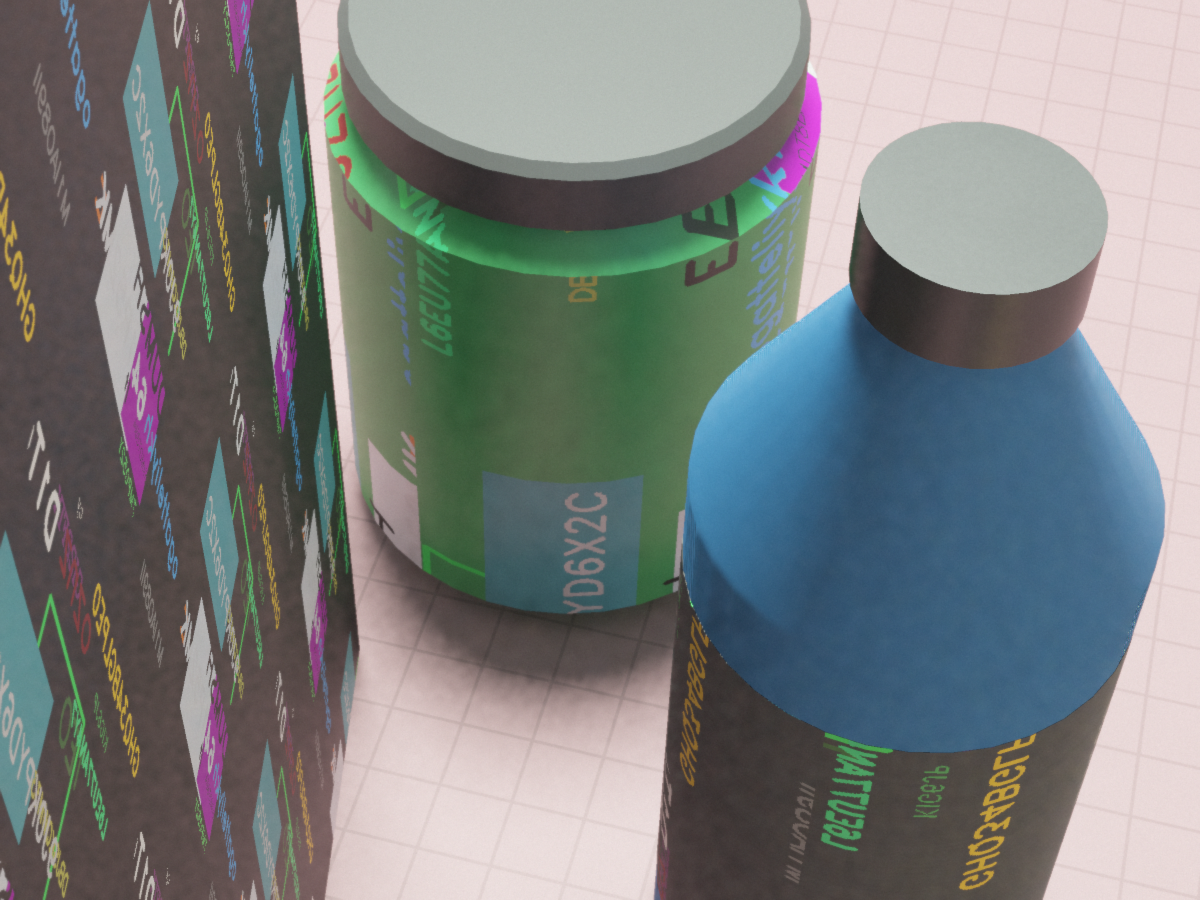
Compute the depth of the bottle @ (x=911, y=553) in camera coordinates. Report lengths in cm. 29.3 centimeters.
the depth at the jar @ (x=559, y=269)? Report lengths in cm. 37.6 centimeters.
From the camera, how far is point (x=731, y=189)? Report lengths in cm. 37.9 centimeters.
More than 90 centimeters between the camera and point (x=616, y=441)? No.
